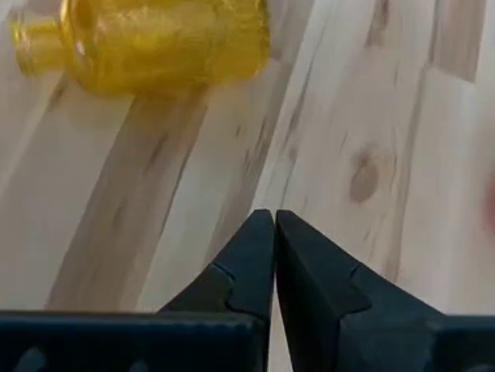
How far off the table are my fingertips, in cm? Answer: 13.9
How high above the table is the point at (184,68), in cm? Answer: 3.8
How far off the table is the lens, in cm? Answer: 24.5
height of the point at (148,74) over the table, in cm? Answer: 3.7
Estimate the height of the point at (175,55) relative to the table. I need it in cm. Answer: 4.5
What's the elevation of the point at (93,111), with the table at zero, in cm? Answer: 0.0
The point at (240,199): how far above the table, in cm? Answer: 0.0
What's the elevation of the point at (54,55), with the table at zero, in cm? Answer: 3.6
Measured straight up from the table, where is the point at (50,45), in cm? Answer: 4.0
